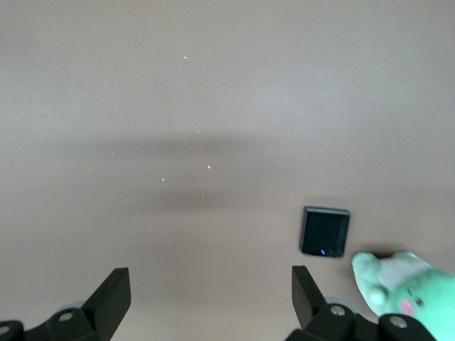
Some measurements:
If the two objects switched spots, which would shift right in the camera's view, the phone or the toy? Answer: The phone
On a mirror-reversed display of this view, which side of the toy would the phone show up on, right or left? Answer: Right
